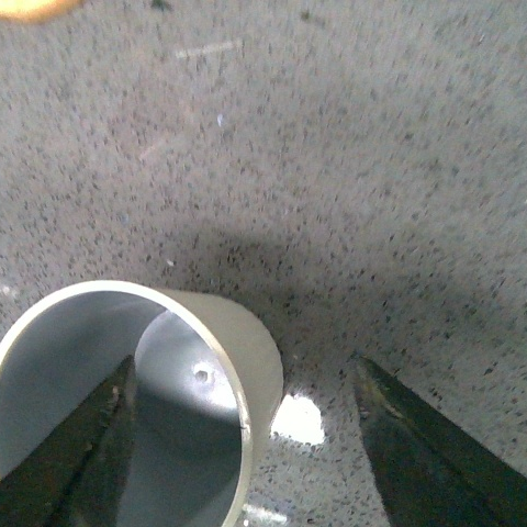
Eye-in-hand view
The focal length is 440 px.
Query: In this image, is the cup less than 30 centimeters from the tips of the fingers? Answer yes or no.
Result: yes
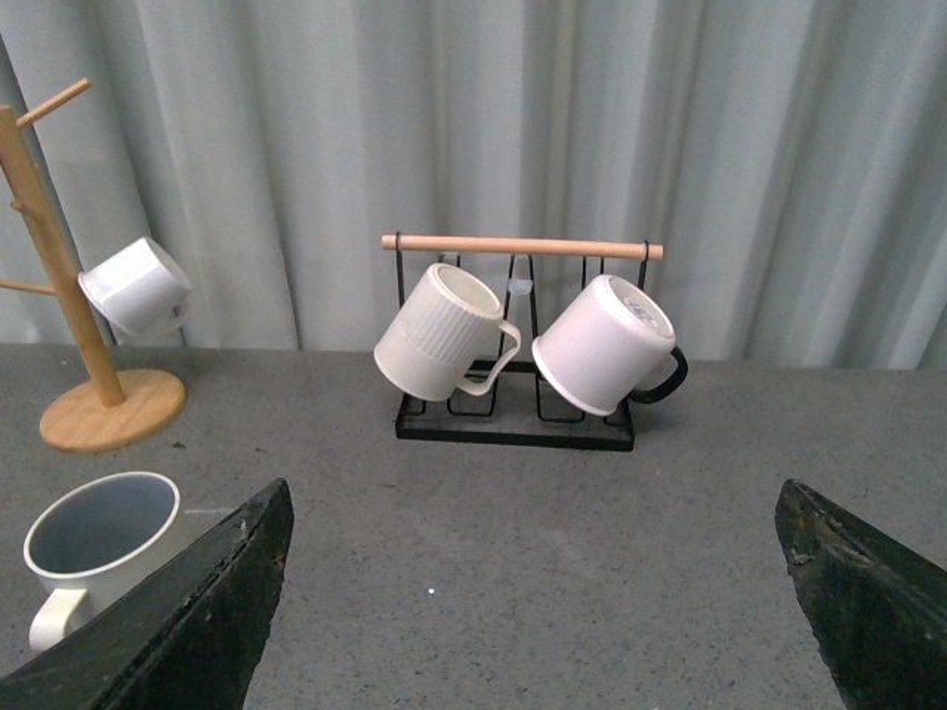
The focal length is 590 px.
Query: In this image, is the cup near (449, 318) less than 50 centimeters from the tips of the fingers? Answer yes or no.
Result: yes
